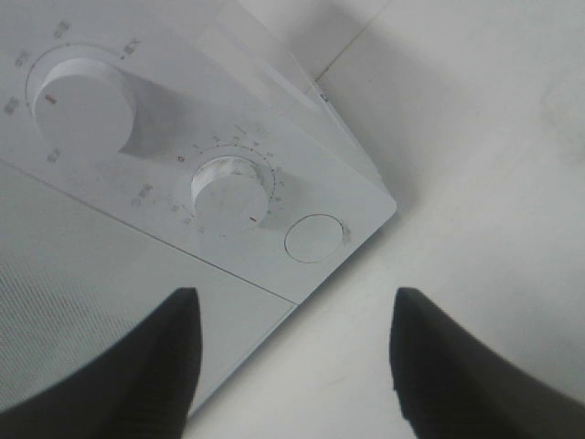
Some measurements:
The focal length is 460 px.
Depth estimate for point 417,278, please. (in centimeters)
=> 25.4 centimeters
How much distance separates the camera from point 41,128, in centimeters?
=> 18.2 centimeters
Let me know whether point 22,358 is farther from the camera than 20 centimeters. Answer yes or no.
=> yes
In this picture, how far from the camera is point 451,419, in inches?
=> 3.4 inches
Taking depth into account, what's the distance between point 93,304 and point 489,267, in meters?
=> 0.211 meters
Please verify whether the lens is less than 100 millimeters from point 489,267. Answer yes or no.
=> no
